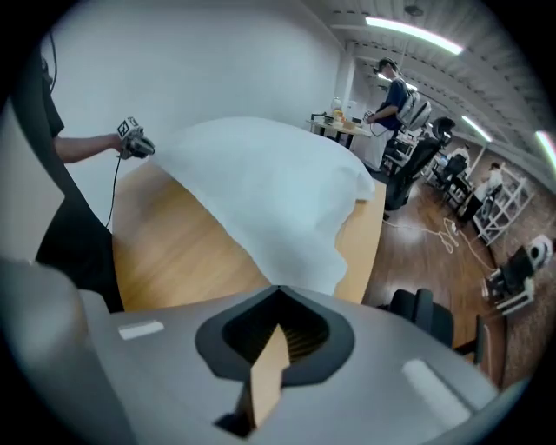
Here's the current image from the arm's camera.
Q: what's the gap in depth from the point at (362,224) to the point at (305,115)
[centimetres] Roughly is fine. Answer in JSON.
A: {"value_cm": 184}
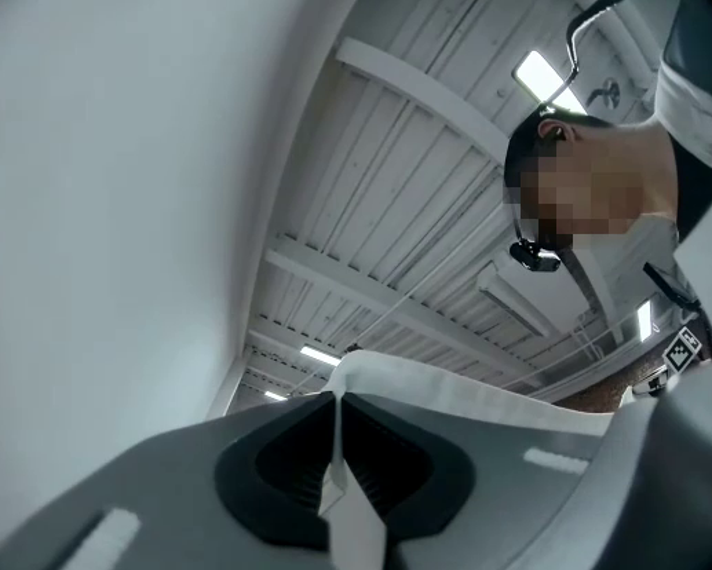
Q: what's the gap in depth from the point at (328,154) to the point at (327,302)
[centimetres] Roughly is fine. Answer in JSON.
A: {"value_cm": 125}
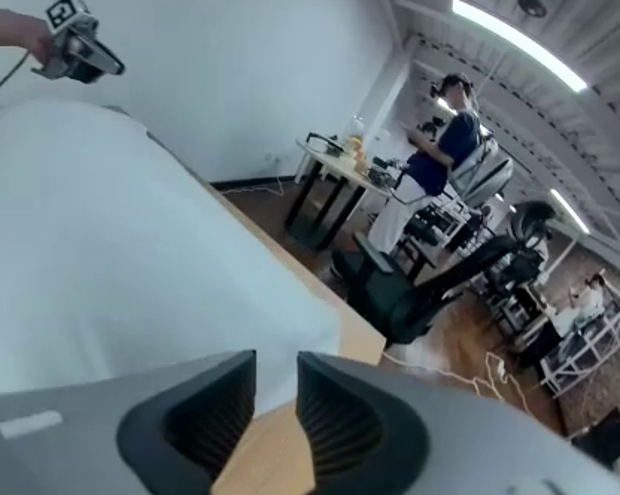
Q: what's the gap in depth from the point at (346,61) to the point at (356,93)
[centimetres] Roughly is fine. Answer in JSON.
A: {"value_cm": 74}
